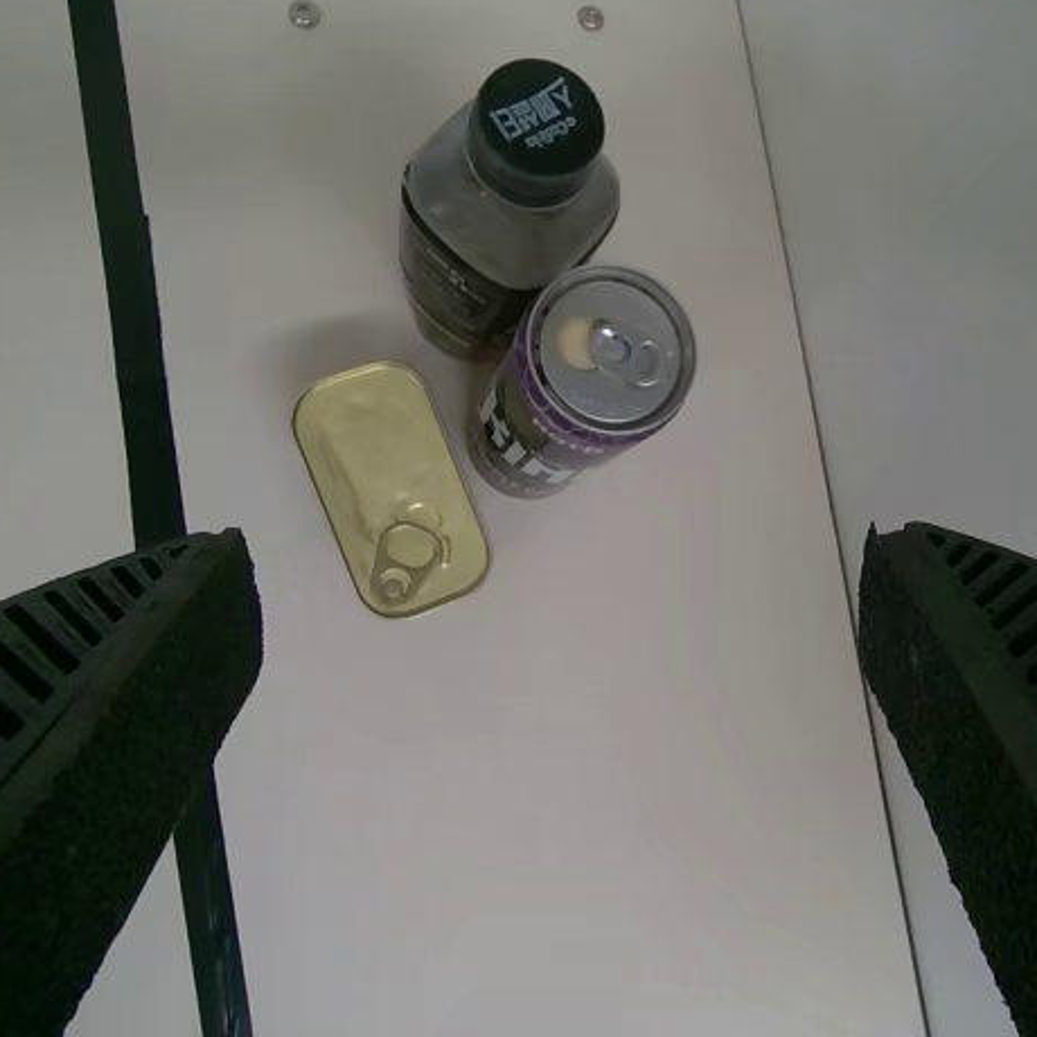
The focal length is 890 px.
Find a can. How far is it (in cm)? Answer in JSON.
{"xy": [594, 373], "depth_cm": 27.2}
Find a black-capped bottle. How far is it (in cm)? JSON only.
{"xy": [510, 192], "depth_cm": 27.1}
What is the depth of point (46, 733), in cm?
7.4
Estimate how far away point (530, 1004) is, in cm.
38.2
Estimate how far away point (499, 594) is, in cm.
40.2
